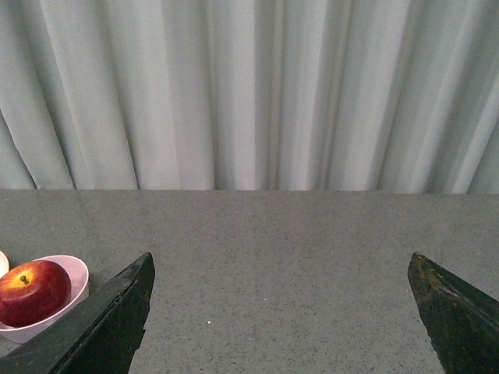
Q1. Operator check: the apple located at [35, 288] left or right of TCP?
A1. left

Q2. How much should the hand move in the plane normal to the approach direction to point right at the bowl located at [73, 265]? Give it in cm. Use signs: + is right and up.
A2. (-26.4, -24.7)

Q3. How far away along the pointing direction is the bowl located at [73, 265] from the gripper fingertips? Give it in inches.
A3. 10.0

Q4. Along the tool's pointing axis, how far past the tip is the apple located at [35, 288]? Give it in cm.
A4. 17.6

